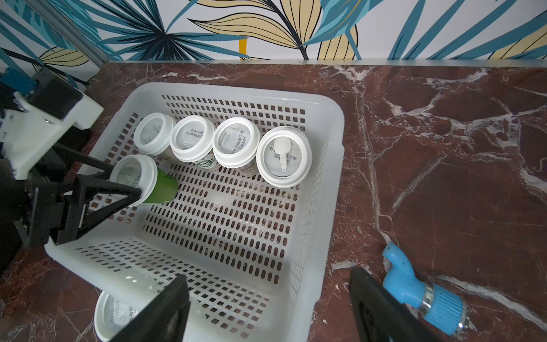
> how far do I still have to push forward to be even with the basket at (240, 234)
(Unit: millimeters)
160 mm along the approach axis.
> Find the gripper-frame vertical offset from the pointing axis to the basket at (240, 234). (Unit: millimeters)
It's 129 mm down in the gripper's frame.
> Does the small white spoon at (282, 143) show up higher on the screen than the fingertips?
Yes.
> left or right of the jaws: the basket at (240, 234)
Left, no doubt.
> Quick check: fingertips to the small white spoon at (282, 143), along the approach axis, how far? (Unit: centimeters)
That'd be 17.6 cm.
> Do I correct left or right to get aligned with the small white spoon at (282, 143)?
right
